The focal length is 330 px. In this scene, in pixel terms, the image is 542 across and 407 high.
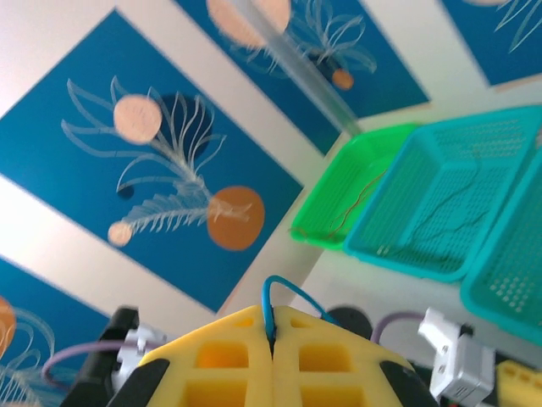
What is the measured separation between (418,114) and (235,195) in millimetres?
488

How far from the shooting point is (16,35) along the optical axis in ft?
2.071

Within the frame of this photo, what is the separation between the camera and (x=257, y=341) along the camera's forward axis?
7.1 centimetres

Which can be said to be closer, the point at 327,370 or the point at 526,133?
the point at 327,370

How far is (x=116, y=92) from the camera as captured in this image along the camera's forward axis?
0.712 m

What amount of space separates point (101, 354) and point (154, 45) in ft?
2.138

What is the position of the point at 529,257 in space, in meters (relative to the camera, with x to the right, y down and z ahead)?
(0.367, 0.076, 0.464)

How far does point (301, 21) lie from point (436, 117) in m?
0.387

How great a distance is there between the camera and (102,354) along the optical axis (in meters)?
0.361

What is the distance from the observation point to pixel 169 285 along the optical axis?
30.43 inches

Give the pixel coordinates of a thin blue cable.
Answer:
(267, 298)

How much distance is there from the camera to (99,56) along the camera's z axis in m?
0.695

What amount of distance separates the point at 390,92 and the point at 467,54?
0.670ft

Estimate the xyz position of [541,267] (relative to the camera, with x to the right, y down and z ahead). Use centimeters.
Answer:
(38.6, 9.1, 46.8)

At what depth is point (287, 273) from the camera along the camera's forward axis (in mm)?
914

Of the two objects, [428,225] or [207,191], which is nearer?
[428,225]

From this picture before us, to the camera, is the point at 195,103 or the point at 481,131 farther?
the point at 195,103

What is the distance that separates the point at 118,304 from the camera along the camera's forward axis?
2.378ft
